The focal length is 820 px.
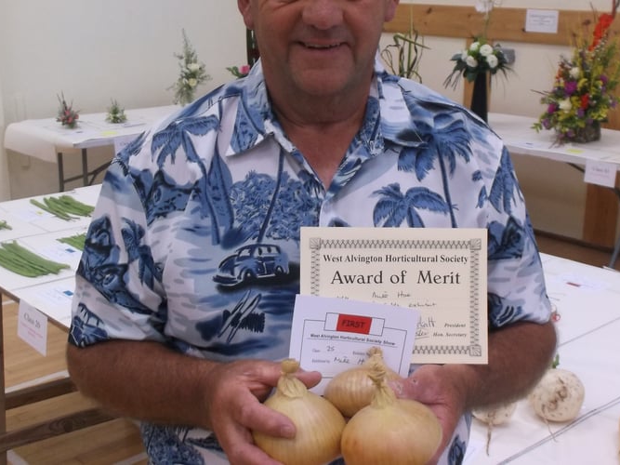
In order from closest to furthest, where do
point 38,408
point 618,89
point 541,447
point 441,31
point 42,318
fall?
point 541,447, point 42,318, point 38,408, point 618,89, point 441,31

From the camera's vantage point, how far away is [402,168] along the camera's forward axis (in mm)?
1096

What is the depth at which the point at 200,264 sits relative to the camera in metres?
1.05

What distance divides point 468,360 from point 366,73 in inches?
15.7

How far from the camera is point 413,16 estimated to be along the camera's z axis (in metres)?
6.23

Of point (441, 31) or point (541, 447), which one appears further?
point (441, 31)

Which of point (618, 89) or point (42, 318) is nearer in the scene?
point (42, 318)

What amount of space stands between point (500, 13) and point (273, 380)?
513 cm

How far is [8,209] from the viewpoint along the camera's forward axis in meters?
3.17

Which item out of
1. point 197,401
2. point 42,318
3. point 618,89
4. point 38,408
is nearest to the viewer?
point 197,401

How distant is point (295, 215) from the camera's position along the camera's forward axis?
1.07 m

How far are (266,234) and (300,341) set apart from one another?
15 centimetres

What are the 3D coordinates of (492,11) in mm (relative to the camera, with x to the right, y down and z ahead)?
(1243, -1507, 5597)

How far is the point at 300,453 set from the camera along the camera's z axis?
887mm

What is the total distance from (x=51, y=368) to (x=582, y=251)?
10.9ft

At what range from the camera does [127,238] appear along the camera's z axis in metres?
1.06

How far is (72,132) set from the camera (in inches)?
187

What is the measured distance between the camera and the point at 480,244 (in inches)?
41.1

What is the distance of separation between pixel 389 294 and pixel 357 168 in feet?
0.57

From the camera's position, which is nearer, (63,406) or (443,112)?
(443,112)

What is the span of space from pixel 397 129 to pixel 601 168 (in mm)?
3101

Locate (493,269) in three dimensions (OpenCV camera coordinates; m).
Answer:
(0.25, 0.05, 1.12)

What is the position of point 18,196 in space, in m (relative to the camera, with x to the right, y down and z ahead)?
(-1.99, -0.24, 5.52)
